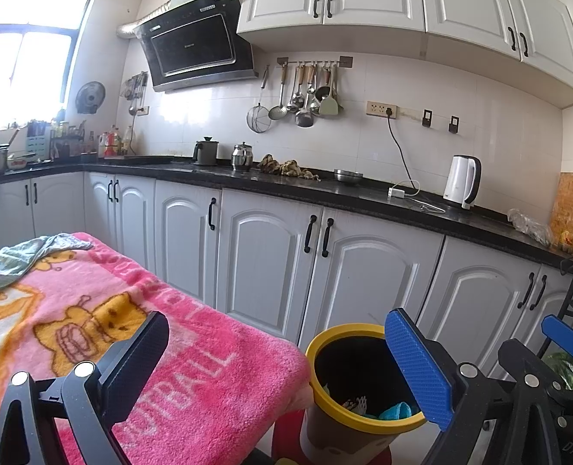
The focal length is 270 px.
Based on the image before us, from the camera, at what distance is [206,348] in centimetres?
34.0

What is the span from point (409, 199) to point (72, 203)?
1946 mm

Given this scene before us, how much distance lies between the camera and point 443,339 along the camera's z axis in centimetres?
74.1

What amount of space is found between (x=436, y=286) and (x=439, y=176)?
2.164 feet

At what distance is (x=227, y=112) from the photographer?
59.66 inches

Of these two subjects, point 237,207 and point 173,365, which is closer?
point 173,365

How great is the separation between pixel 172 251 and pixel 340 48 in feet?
4.39

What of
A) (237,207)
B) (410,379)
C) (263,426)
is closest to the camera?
(410,379)

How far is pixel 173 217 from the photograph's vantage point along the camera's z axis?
43.62 inches

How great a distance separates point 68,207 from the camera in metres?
1.33

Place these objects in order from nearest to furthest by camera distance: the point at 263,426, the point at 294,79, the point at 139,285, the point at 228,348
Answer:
the point at 263,426, the point at 228,348, the point at 139,285, the point at 294,79

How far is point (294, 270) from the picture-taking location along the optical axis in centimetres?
91.7

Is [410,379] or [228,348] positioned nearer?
[410,379]

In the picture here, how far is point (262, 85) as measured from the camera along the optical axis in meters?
1.38

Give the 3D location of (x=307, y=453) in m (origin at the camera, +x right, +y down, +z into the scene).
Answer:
(0.054, 0.475, 0.425)

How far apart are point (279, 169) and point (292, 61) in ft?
2.20

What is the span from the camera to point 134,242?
4.191 feet

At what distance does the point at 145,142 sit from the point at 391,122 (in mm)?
1805

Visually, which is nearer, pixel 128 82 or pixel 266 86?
pixel 266 86

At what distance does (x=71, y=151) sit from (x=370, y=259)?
2.30 m

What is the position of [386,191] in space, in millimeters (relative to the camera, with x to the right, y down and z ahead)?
(449, -188, 1128)

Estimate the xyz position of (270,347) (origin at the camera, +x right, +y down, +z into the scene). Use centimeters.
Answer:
(-2.3, 16.9, 36.4)

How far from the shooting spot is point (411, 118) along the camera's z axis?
1.12 m
